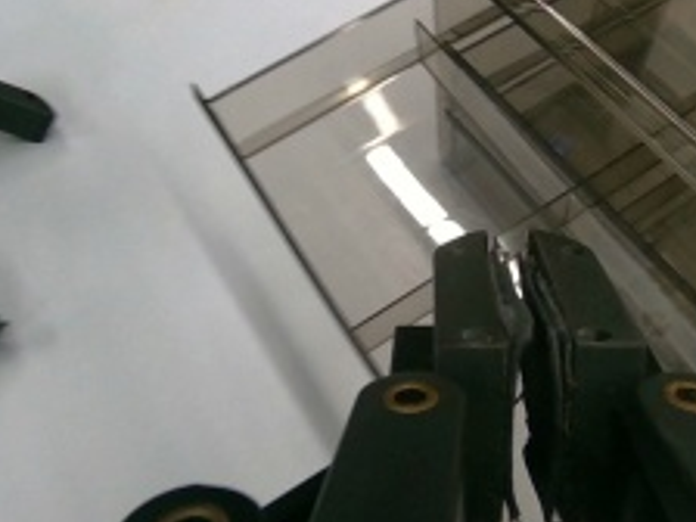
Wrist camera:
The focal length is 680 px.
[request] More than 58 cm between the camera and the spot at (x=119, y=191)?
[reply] No
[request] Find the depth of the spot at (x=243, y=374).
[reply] Its depth is about 24.9 cm.
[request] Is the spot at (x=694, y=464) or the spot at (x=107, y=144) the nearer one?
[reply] It's the spot at (x=694, y=464).
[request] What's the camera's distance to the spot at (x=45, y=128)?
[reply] Somewhere near 30.7 cm.
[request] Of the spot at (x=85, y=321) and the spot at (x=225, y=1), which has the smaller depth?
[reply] The spot at (x=85, y=321), by the look of it.
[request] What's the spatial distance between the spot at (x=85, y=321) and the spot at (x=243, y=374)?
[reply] approx 6.6 cm
